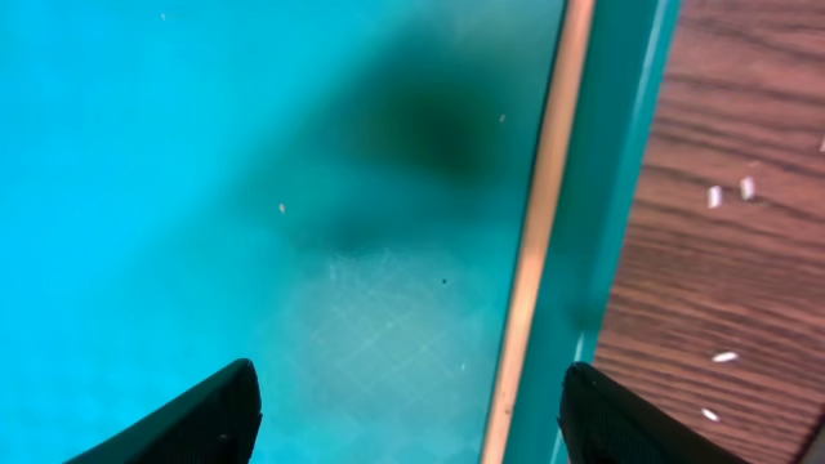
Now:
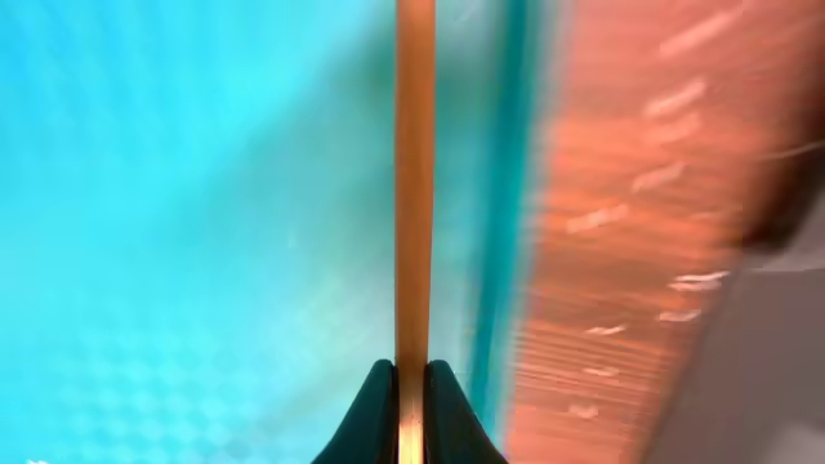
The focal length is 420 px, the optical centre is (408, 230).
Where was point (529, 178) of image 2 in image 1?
[643, 130]
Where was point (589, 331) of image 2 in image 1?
[706, 359]
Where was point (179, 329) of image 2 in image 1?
[148, 320]
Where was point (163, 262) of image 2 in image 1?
[129, 229]
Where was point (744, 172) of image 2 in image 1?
out of view
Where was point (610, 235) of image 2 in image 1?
[755, 220]
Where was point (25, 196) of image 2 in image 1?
out of view
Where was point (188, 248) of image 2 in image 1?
[162, 211]
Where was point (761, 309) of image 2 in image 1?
out of view
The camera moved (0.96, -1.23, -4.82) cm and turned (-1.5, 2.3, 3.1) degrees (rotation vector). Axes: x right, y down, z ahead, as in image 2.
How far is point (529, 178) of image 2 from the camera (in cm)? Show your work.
Match in image 1: (643, 130)
Lens distortion: small
Without the rotation = (643, 130) rotated by (1.5, -2.3, -3.1) degrees = (617, 109)
Disparity in x = 617 - 529 = 88 px
Pixels from centre = 617 - 408 = 209 px
Depth = (focal length * move right - pixels from centre * move ahead) / disparity = (420 * 0.96 - 209 * (-4.82)) / 88 = (403.2 - (-1007.38)) / 88 = 1410.58 / 88 = 16.0 cm
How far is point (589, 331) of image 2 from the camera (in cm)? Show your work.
Match in image 1: (706, 359)
Lens distortion: small
Without the rotation = (706, 359) rotated by (1.5, -2.3, -3.1) degrees = (685, 329)
Disparity in x = 685 - 589 = 96 px
Pixels from centre = 685 - 408 = 277 px
Depth = (focal length * move right - pixels from centre * move ahead) / disparity = (420 * 0.96 - 277 * (-4.82)) / 96 = (403.2 - (-1335.14)) / 96 = 1738.34 / 96 = 18.1 cm
